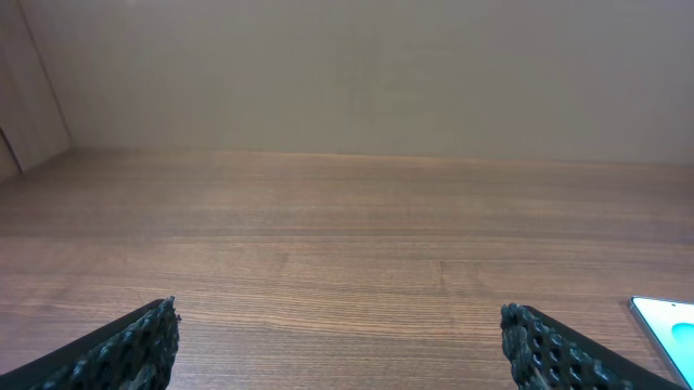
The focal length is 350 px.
What's the distance from the claw tips to the phone at x=664, y=315? (Unit: inches) Round it. Tell me briefly.

Estimated at 14 inches.

